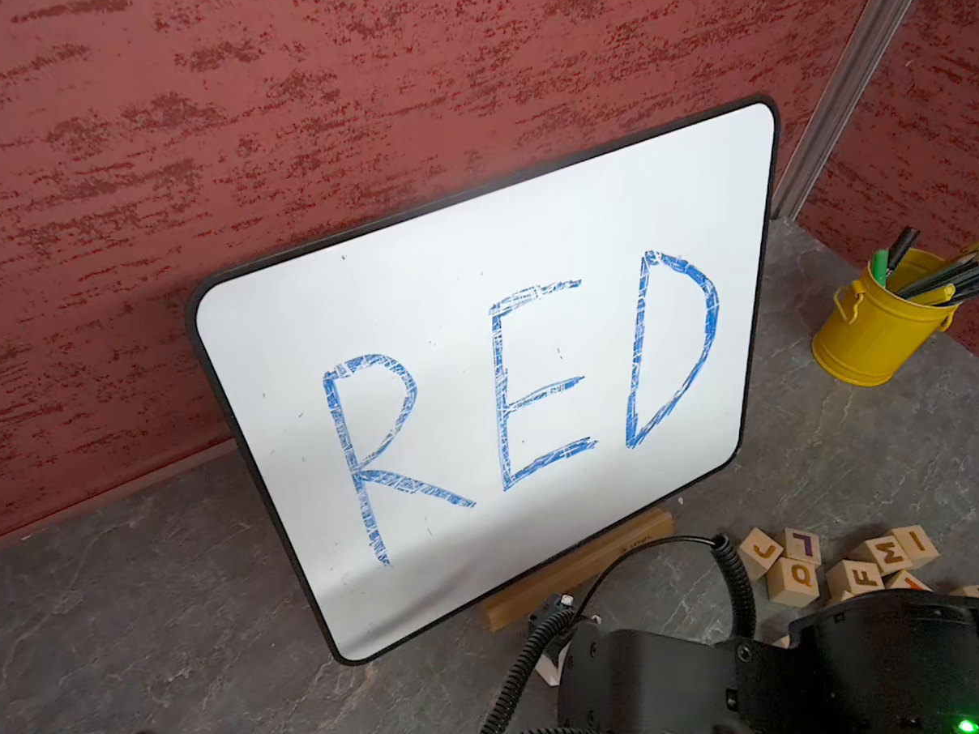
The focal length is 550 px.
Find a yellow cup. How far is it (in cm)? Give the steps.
Location: (878, 329)
Edge pixels: (854, 280), (916, 350)
Size in pixels = √((916 − 854)² + (350 − 280)²) = 94 px
Actual size ≈ 9.8 cm
Distance from the camera = focal length × actual size / size in pixels = 550 × 9.8 / 94 = 57.3 cm
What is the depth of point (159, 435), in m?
0.590
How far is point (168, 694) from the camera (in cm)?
47.4
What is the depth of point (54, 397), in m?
0.498
